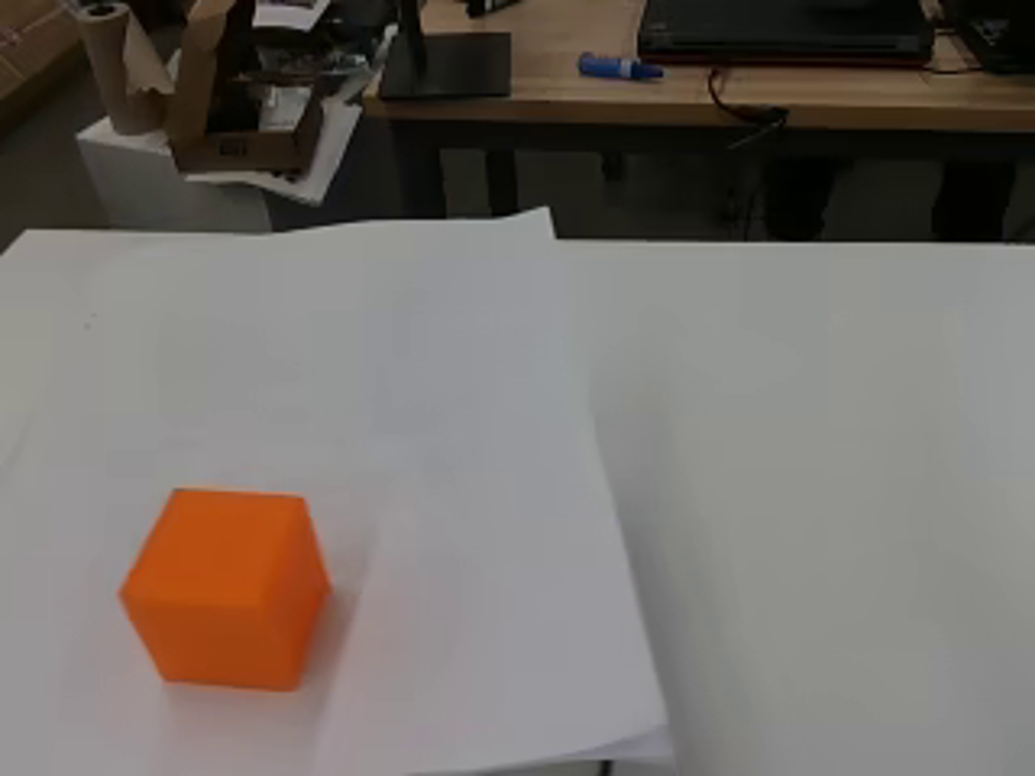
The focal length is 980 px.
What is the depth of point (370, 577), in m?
0.317
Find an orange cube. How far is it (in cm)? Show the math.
Position in the image: (228, 590)
Edges: (220, 685), (229, 494)
Size in the image = √((229 − 220)² + (685 − 494)²) = 191 px
Actual size ≈ 5.5 cm
Depth = focal length × actual size / size in the image = 980 × 5.5 / 191 = 28.2 cm
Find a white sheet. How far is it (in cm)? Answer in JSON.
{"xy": [438, 486], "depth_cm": 34.6}
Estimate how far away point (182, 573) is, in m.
0.272
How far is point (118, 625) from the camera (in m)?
0.307
